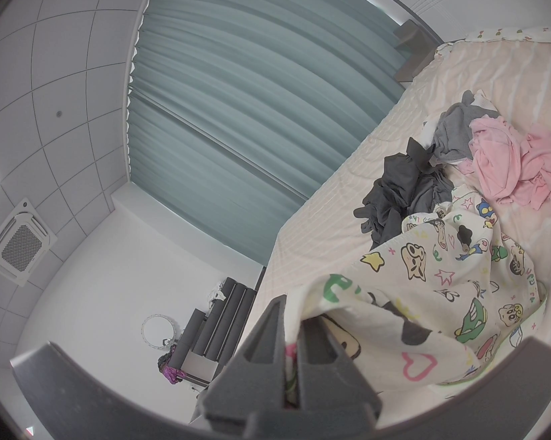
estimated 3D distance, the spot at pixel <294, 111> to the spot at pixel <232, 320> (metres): 2.67
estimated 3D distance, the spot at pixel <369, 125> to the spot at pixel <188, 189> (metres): 2.27
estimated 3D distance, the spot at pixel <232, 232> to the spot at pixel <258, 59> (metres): 2.17
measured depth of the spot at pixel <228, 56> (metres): 1.03
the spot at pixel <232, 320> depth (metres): 2.28
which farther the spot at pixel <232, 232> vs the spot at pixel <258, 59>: spot at pixel <232, 232>
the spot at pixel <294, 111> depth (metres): 1.24
